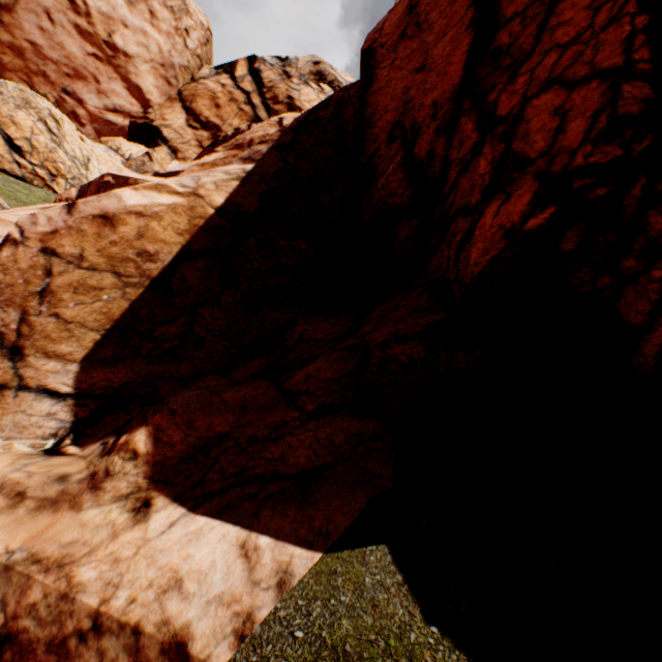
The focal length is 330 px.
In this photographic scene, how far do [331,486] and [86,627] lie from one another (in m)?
3.07

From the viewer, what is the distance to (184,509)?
14.6 feet

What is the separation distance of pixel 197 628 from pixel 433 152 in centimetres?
967

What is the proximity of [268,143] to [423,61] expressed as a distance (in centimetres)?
501

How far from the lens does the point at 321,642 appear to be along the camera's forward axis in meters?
3.20

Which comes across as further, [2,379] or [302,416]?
[2,379]

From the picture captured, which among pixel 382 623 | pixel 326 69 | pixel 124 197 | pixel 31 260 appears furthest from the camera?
pixel 326 69

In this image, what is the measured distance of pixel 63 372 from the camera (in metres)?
6.86

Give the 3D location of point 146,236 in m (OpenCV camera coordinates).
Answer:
(-4.31, -2.21, 7.72)

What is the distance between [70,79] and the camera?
25.9m

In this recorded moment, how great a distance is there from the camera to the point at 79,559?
4074 millimetres

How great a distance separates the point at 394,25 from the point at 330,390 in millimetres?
11700

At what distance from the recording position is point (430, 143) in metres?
8.22

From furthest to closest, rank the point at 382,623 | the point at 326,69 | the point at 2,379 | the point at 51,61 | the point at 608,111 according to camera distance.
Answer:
1. the point at 326,69
2. the point at 51,61
3. the point at 2,379
4. the point at 608,111
5. the point at 382,623

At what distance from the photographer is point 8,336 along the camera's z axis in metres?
6.64

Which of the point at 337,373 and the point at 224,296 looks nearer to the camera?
the point at 337,373

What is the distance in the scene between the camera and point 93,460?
5.37 meters

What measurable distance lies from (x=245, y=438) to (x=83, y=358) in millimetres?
4587

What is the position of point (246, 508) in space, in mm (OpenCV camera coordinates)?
(-1122, 2361, 4406)

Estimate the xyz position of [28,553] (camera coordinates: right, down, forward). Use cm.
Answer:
(-380, 280, 416)

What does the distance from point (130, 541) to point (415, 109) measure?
434 inches

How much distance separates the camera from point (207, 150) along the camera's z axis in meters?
16.6

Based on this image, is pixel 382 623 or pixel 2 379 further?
pixel 2 379
